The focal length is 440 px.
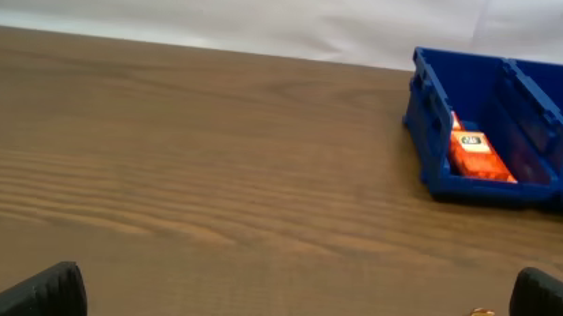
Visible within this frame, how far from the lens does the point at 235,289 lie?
29.5 centimetres

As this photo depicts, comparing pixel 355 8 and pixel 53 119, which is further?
pixel 355 8

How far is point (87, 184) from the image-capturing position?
1.202 ft

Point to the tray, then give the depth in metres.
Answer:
(544, 143), 0.362 metres

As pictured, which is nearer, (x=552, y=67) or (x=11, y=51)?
(x=552, y=67)

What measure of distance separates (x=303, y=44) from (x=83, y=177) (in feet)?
1.113

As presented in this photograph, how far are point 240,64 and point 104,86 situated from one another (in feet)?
0.567

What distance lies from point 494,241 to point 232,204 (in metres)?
0.210

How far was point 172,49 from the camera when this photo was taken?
59.9 centimetres

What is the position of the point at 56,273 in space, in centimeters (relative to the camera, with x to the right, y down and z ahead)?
(-4.7, 2.4, 9.4)

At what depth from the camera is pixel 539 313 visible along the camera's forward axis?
0.268 feet

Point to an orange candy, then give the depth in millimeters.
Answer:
[477,157], 384 millimeters

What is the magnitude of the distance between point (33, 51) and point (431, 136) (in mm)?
498

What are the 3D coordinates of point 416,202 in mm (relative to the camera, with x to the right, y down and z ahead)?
(117, 38, 382)

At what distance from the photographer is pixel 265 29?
58.4 centimetres

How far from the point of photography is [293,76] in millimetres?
563

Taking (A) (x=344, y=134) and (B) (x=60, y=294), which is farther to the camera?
(A) (x=344, y=134)

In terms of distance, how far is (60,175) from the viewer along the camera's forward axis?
0.373m

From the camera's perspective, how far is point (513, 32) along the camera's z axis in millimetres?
552
